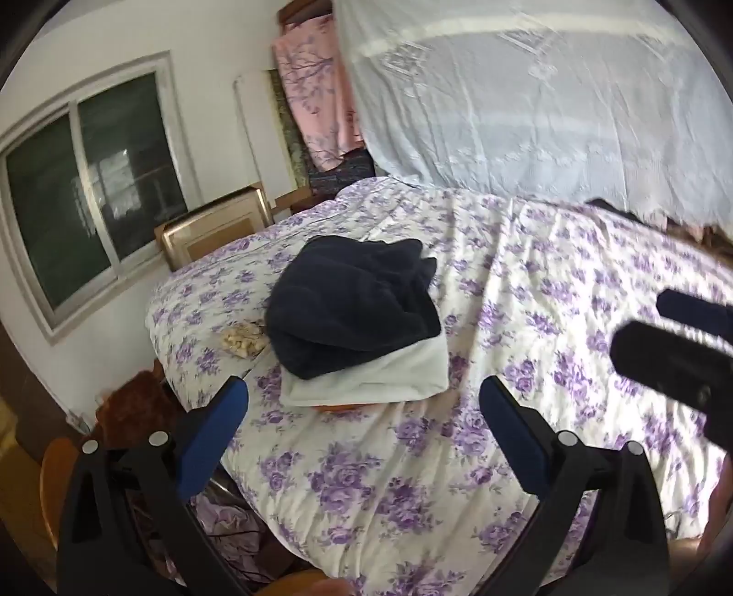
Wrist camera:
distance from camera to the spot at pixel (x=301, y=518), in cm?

19.8 cm

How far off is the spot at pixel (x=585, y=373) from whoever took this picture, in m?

0.281 m

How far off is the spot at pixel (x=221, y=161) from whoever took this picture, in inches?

51.7 in

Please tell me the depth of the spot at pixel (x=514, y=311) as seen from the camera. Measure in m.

0.399 m

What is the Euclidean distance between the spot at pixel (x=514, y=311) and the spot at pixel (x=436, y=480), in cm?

29.4 cm

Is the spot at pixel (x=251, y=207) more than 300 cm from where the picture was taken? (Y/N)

N

